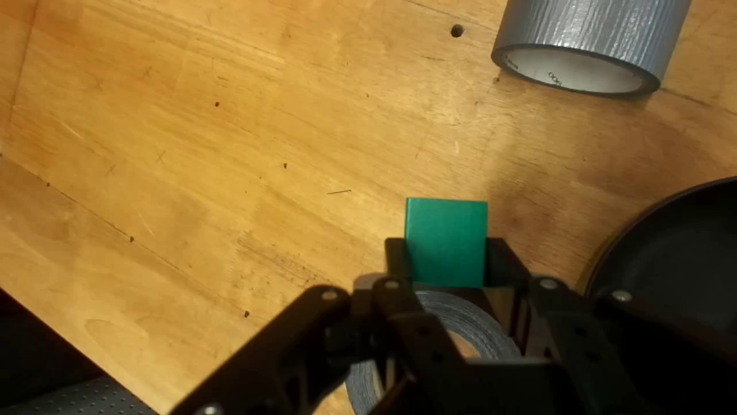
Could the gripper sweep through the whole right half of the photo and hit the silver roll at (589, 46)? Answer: yes
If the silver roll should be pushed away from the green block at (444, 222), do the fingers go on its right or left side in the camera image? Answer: left
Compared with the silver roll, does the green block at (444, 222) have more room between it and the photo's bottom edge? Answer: no
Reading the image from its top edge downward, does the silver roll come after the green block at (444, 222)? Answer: no
